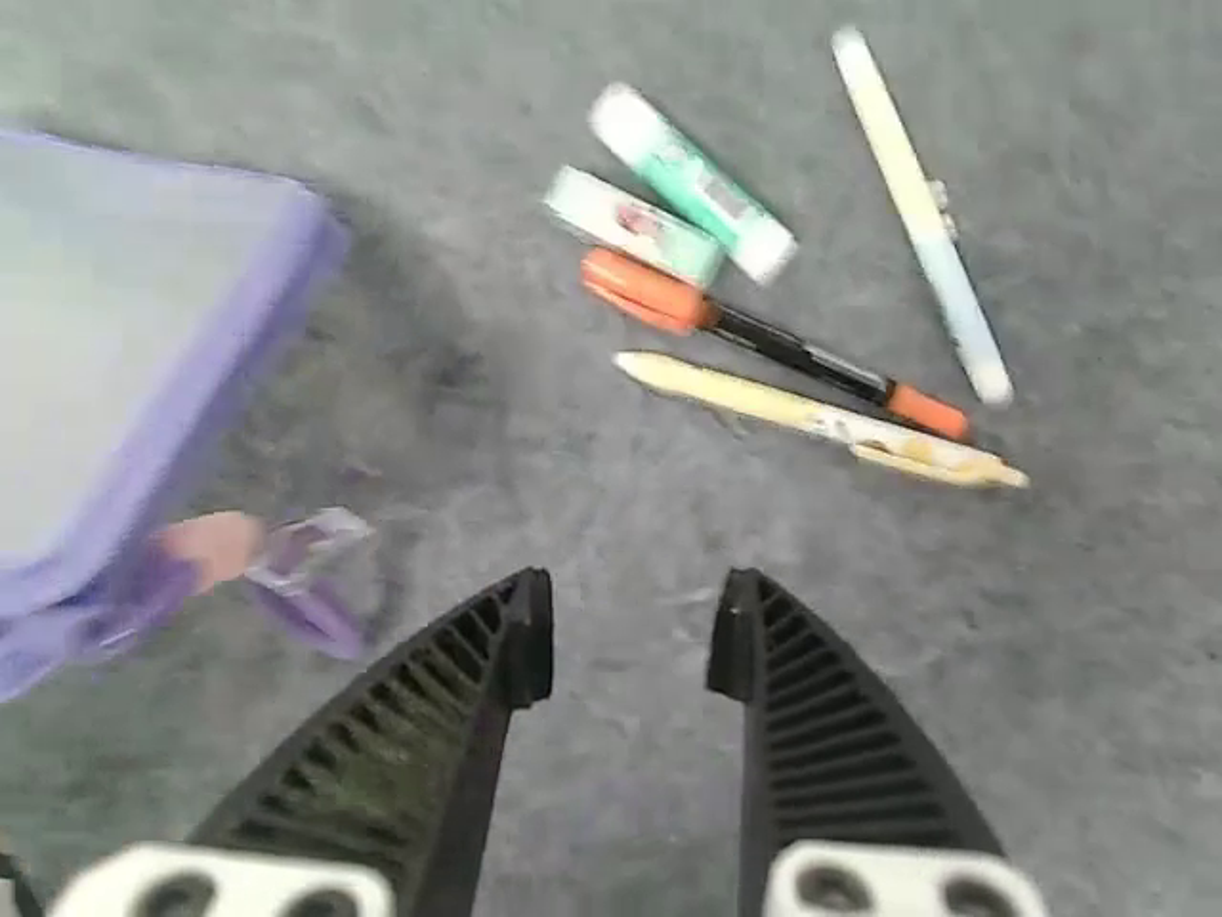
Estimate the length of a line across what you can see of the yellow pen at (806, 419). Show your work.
Real size ~ 14.8 cm
Opposite edges: (614, 362), (1027, 486)
Apparent size = sqrt((1027 - 614)**2 + (486 - 362)**2) = 431 px
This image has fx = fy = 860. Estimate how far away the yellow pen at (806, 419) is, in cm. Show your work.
Depth = focal length * real size / apparent size = 860 * 14.8 / 431 = 29.5 cm
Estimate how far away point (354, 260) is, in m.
0.302
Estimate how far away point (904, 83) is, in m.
0.315
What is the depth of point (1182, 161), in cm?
31.3
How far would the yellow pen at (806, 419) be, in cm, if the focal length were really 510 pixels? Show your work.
Depth = focal length * real size / apparent size = 510 * 14.8 / 431 = 17.5 cm
